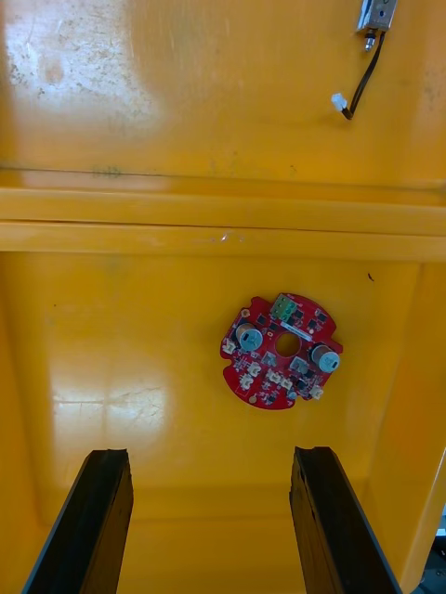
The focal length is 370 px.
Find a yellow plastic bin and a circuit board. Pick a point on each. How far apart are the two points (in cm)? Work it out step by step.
Yellow plastic bin: pixel (101, 139), depth ≈ 22.3 cm
Circuit board: pixel (255, 369), depth ≈ 27.0 cm
Gap across the image ≈ 18.2 cm
Depth gap = 27.0 - 22.3 = 4.7 cm
Total distance = sqrt(gap across the image^2 + depth gap^2) = sqrt(18.2^2 + 4.7^2) = 18.8 cm
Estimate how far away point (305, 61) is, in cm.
21.7
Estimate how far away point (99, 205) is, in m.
0.175
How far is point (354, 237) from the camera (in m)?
0.189
